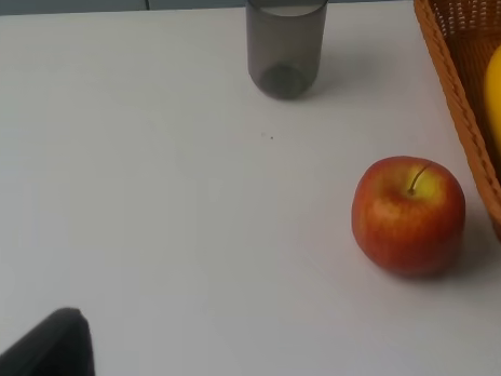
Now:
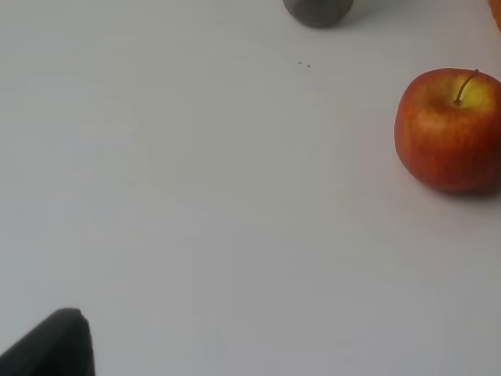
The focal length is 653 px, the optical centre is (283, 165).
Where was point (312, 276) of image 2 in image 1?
[267, 357]
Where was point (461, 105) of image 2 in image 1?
[414, 194]
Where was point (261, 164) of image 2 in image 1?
[222, 239]
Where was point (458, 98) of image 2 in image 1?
[411, 188]
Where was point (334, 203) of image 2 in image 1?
[291, 282]
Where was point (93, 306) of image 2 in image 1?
out of view
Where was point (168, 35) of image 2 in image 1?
[136, 100]
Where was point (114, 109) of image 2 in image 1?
[79, 176]
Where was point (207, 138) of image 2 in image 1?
[170, 210]
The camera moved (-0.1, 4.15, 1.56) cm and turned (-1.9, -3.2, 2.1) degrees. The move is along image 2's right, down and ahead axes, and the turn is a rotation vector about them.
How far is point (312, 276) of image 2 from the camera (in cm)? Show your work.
In image 1: (267, 357)
Lens distortion: small
Without the rotation = (267, 357) rotated by (1.9, 3.2, -2.1) degrees = (310, 334)
Shift in y = 334 - 276 = 58 px
Pixels from centre = 334 - 165 = 169 px
Depth = (focal length × move down - pixels from centre × move ahead) / shift = (653 × 4.15 - 169 × 1.56) / 58 = (2709.95 - 263.64) / 58 = 2446.31 / 58 = 42.2 cm
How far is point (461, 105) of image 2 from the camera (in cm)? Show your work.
In image 1: (414, 194)
Lens distortion: small
Without the rotation = (414, 194) rotated by (1.9, 3.2, -2.1) degrees = (453, 167)
Shift in y = 167 - 105 = 62 px
Pixels from centre = 167 - 165 = 2 px
Depth = (focal length × move down - pixels from centre × move ahead) / shift = (653 × 4.15 - 2 × 1.56) / 62 = (2709.95 - 3.12) / 62 = 2706.83 / 62 = 43.7 cm
